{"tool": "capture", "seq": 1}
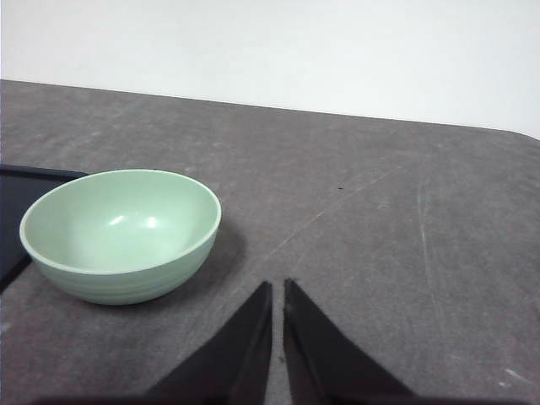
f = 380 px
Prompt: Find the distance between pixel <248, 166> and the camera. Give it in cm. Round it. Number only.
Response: 50

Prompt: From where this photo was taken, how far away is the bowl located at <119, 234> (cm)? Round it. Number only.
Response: 34

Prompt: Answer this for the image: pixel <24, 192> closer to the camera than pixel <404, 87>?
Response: Yes

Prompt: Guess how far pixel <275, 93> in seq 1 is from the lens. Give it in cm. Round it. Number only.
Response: 70

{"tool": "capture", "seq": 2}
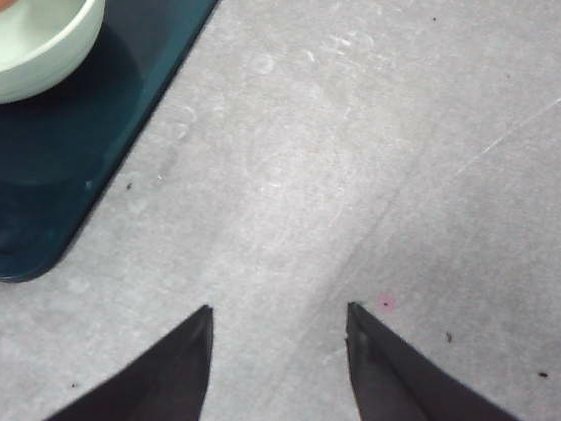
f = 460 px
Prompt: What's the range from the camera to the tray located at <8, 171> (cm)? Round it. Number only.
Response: 25

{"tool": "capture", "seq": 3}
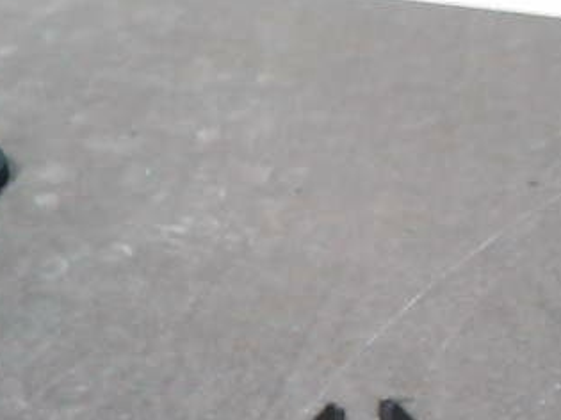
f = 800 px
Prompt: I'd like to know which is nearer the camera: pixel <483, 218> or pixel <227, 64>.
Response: pixel <483, 218>

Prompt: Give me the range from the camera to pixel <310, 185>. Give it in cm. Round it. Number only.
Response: 43

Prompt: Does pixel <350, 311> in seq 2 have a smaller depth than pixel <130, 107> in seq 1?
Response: Yes

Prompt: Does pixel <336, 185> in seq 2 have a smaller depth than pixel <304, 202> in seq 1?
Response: Yes

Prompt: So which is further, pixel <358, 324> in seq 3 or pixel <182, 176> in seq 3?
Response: pixel <182, 176> in seq 3

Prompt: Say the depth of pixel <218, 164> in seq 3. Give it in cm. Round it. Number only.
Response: 44

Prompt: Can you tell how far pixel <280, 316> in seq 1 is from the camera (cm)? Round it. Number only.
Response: 28

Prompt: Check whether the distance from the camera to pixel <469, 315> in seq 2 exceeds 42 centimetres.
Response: No

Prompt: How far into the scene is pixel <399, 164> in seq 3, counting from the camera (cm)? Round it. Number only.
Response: 45

